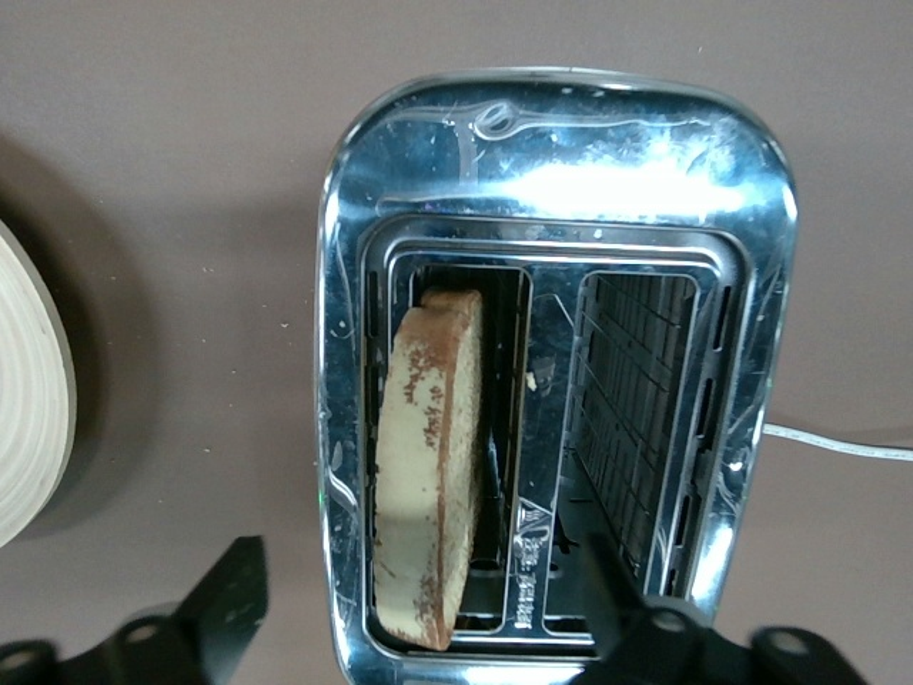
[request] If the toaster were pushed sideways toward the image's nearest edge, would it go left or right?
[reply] right
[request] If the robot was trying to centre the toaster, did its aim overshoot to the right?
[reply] no
